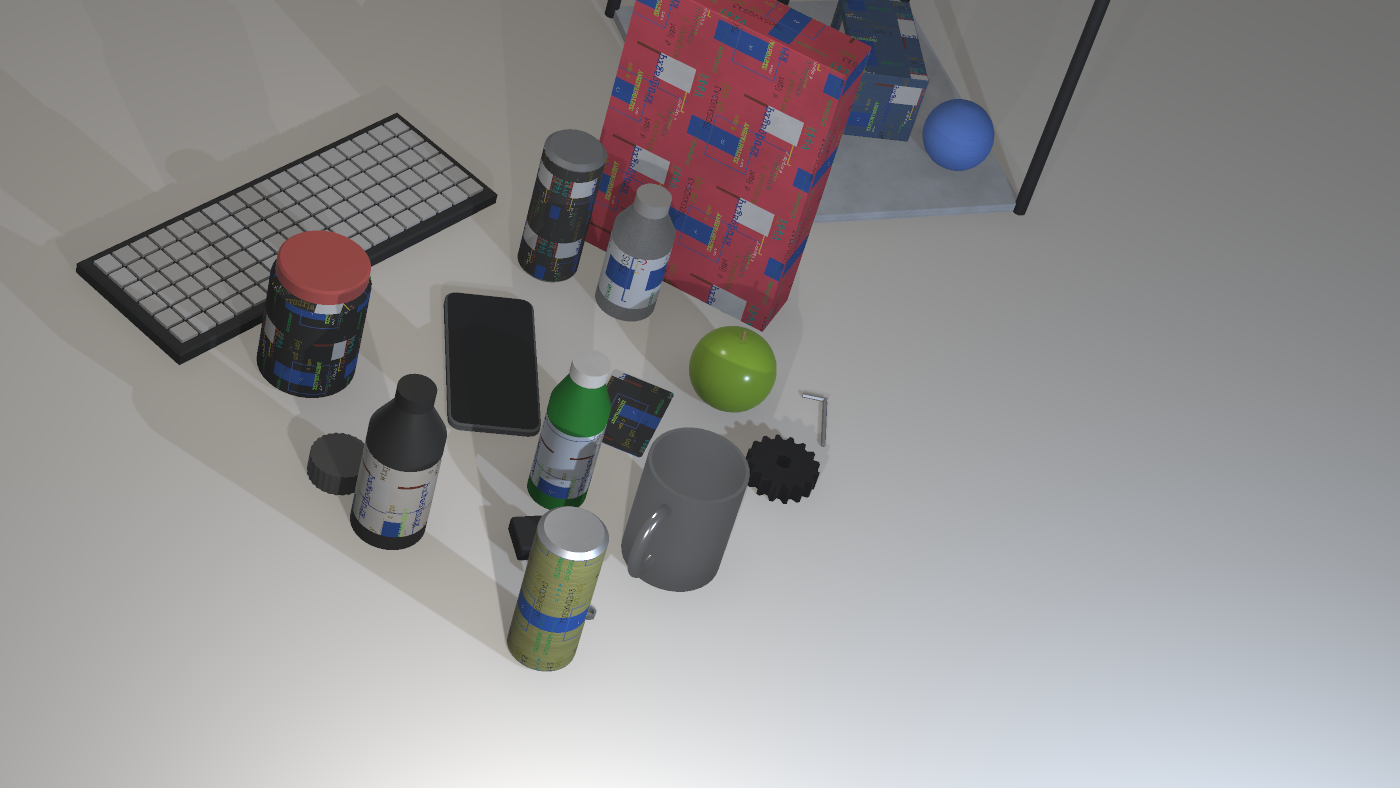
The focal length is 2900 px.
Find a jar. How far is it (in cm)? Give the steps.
Pixel: (314, 314)
Endpoints: (301, 396), (328, 232)
Apparent span = √((328 − 301)² + (396 − 232)²) = 166 px
Real span ≈ 13.4 cm
Distance from the camera = focal length × real span ÷ apparent span = 2900 × 13.4 ÷ 166 = 234.1 cm
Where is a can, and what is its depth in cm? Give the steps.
Pixel: (557, 588)
Endpoints: (523, 579), (591, 598)
Apparent span = √((591 − 523)² + (598 − 579)²) = 71 px
Real span ≈ 5.1 cm
Distance from the camera = focal length × real span ÷ apparent span = 2900 × 5.1 ÷ 71 = 208.3 cm
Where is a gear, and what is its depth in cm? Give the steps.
Pixel: (782, 469)
Endpoints: (749, 469), (817, 469)
Apparent span = 817 − 749 = 68 px
Real span ≈ 5.7 cm
Distance from the camera = focal length × real span ÷ apparent span = 2900 × 5.7 ÷ 68 = 243.1 cm
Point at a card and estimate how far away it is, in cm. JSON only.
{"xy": [634, 412], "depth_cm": 239.6}
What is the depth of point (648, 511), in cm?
222.5
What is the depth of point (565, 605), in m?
2.121
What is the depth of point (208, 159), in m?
2.501
